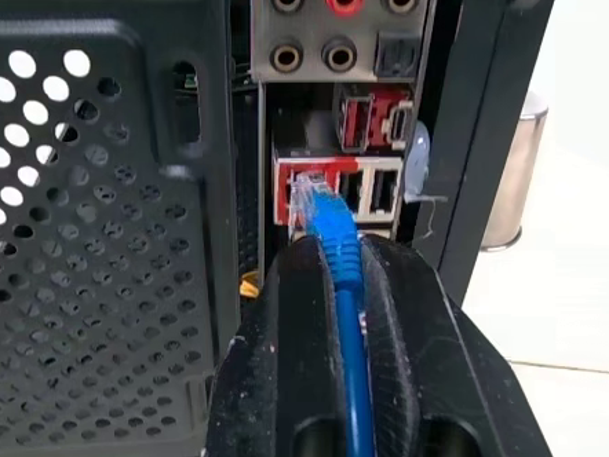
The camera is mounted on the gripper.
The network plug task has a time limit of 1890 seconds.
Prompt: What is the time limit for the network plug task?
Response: The time limit is 1890 seconds.

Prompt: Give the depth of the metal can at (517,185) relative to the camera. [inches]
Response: around 11.5 inches

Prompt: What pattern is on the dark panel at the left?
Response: It is covered in rows of small round holes.

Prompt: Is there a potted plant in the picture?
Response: No, there is no potted plant in view.

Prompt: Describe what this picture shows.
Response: A black gripper holds a blue cable with a clear plug in front of the ports on a dark computer case, with a shiny metal container on the pale floor behind it.

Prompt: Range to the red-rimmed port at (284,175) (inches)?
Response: around 5.3 inches

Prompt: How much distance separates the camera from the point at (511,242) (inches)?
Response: around 12.3 inches

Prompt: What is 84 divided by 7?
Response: It is 12.

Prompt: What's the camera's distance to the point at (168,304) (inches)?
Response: around 5.9 inches

